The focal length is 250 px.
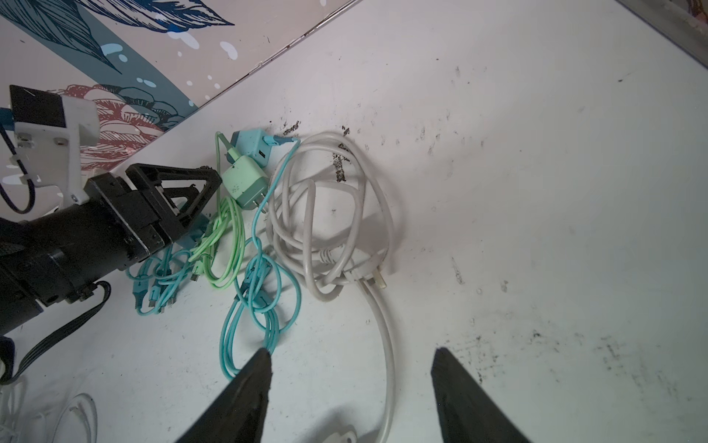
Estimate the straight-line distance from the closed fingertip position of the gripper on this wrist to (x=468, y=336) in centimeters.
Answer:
12.9

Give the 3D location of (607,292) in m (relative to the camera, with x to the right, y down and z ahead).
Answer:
(0.169, 0.047, 0.164)

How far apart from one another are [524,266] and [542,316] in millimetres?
33

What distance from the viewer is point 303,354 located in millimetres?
225

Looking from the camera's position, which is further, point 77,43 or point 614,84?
point 77,43

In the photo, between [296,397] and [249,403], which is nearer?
[249,403]

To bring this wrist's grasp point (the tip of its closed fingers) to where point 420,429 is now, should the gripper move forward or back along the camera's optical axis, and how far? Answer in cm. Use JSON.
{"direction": "forward", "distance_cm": 8.3}

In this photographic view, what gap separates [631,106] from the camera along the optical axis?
0.192 metres

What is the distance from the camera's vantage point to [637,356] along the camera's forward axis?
150 millimetres

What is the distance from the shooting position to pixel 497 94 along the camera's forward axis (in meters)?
0.236

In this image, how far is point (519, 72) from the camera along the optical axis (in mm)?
234

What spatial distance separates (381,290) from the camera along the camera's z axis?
0.717 ft

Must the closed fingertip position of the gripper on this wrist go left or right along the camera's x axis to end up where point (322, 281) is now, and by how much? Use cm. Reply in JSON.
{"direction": "left", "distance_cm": 2.4}

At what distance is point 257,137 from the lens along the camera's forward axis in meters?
0.301

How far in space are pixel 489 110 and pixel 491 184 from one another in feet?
0.234

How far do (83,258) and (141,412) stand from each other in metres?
0.192

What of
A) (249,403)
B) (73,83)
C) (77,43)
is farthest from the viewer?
(73,83)

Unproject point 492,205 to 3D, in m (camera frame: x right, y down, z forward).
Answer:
(0.116, -0.010, 0.207)

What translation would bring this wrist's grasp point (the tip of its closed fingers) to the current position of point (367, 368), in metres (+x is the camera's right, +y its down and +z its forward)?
(0.013, 0.065, 0.108)

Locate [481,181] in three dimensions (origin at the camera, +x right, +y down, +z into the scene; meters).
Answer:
(0.112, -0.029, 0.216)

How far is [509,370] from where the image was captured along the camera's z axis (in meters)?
0.170

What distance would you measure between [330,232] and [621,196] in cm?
23.1

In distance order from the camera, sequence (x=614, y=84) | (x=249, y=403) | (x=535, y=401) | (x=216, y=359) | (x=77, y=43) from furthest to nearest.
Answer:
(x=77, y=43), (x=216, y=359), (x=614, y=84), (x=535, y=401), (x=249, y=403)

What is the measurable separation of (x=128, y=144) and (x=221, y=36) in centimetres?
28.1

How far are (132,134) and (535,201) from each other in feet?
2.079

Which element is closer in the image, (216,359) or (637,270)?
(637,270)

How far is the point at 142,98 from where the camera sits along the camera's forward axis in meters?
0.422
